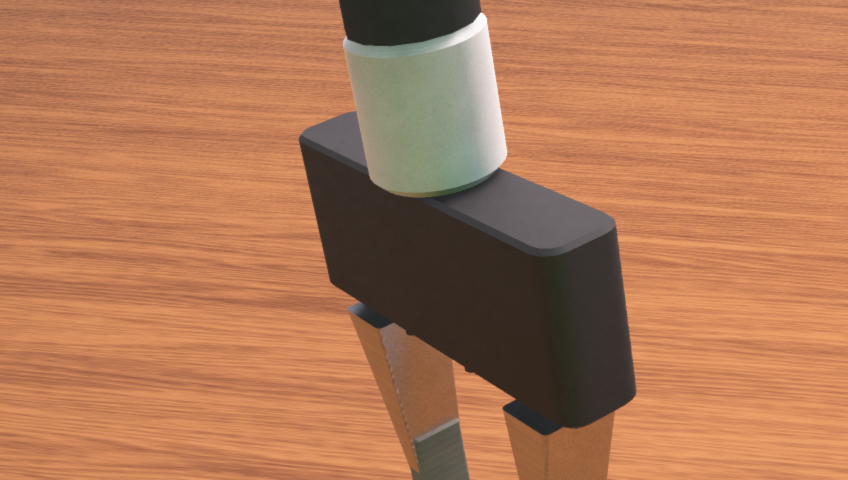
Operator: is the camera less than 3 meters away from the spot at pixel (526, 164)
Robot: Yes
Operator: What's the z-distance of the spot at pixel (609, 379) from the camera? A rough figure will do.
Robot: 0.4 meters
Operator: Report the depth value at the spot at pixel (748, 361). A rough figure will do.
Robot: 1.3 meters
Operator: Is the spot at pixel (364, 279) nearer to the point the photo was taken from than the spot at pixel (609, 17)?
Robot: Yes
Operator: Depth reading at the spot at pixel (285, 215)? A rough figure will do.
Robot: 1.6 meters
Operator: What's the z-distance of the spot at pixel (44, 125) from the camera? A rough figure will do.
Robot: 1.9 meters
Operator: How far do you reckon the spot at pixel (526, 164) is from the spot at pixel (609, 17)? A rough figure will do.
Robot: 0.6 meters
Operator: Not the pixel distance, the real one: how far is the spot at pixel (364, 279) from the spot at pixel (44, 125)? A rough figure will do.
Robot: 1.5 meters
